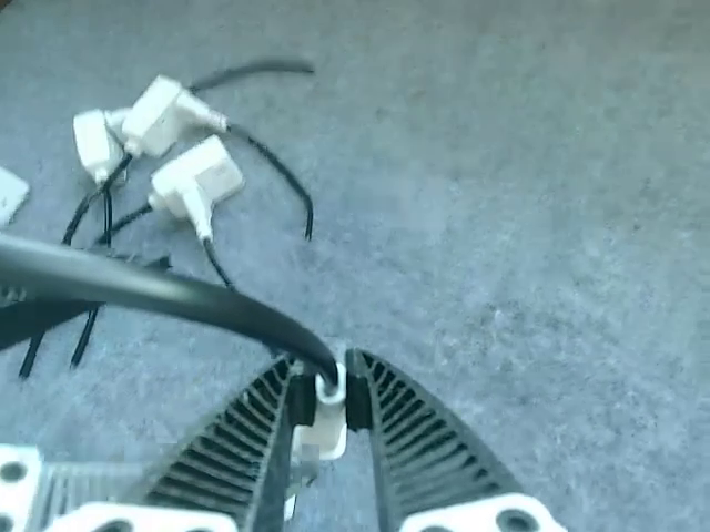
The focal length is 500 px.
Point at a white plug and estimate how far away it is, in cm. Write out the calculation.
Pixel: (201, 177)
Edge pixels: (175, 216), (222, 144)
Size in pixels = sqrt((222 - 175)^2 + (216 - 144)^2) = 86 px
Actual size: about 5.4 cm
Distance from the camera = focal length * actual size / size in pixels = 500 * 5.4 / 86 = 31.4 cm
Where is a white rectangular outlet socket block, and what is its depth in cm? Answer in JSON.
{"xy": [13, 188], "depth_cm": 34.7}
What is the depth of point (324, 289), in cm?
26.8
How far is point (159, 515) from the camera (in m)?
0.07
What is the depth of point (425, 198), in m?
0.28
